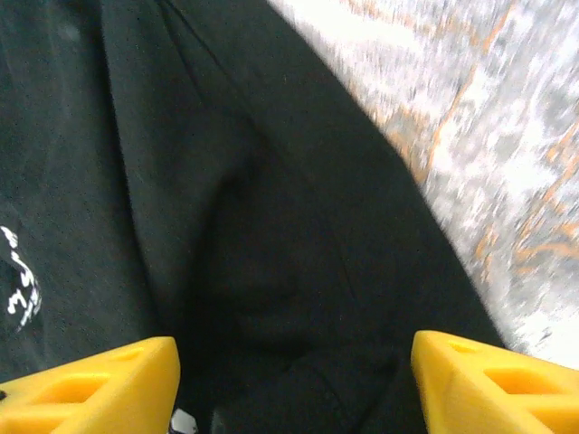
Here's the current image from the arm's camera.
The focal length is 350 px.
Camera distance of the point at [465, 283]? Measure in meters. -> About 0.118 meters.
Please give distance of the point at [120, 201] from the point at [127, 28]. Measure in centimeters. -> I get 6.4 centimeters.
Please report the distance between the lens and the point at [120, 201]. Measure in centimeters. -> Estimated at 12.7 centimeters.
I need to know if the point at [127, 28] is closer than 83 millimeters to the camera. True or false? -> False
